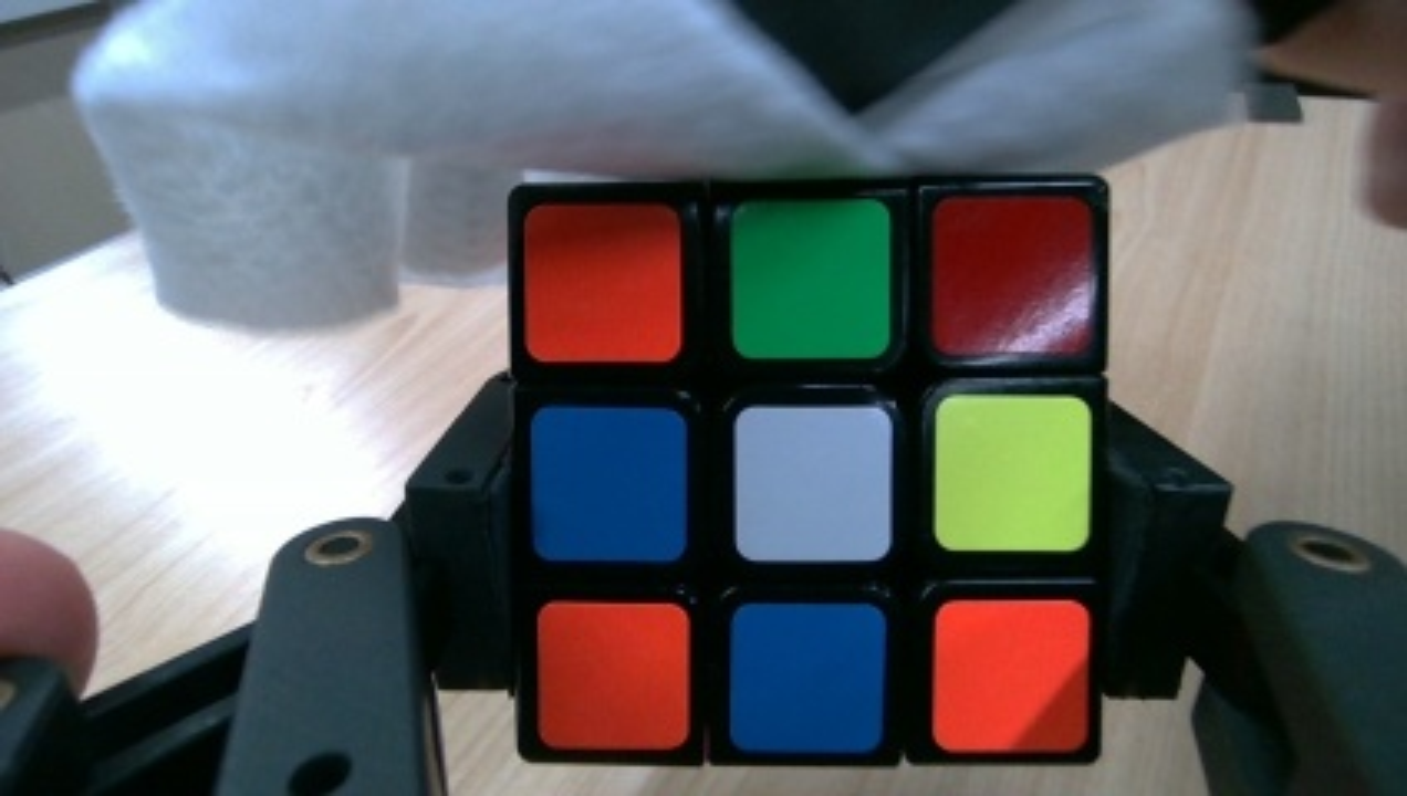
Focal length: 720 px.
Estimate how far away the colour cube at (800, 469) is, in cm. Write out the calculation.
Actual size ≈ 6.1 cm
Endpoints: (512, 469), (1100, 469)
Size in pixels = 1100 - 512 = 588 px
Depth = focal length * actual size / size in pixels = 720 * 6.1 / 588 = 7.5 cm
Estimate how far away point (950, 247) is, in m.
0.07
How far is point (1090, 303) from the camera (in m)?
0.07
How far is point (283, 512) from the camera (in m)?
0.22
